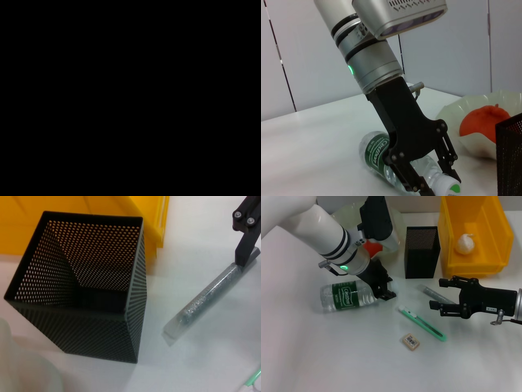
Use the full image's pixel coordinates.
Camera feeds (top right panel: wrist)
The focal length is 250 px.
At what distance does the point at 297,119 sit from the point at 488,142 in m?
0.552

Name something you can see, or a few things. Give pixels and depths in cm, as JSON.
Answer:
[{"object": "white cap", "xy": [451, 189], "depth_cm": 26.5}]

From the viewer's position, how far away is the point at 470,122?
0.390 metres

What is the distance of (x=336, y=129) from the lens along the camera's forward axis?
1.967 ft

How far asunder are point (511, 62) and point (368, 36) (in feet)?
1.254

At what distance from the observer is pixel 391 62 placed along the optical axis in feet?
0.849

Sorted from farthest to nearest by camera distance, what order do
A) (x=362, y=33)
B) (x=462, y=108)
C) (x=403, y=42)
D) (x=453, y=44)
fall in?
1. (x=403, y=42)
2. (x=453, y=44)
3. (x=462, y=108)
4. (x=362, y=33)

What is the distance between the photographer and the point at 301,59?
78.3 cm

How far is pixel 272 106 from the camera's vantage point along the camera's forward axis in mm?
783

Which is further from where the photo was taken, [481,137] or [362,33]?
[481,137]

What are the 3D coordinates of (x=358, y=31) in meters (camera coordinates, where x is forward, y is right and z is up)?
(0.250, -0.036, 0.068)

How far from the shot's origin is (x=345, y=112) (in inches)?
27.90

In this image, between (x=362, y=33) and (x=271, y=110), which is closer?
(x=362, y=33)

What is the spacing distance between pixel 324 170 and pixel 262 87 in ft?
1.513

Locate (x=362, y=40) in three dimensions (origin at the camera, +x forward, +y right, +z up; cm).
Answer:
(25.1, -3.2, 5.9)

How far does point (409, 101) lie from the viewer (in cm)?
25.5

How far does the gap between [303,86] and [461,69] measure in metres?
0.497

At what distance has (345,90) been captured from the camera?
2.824ft
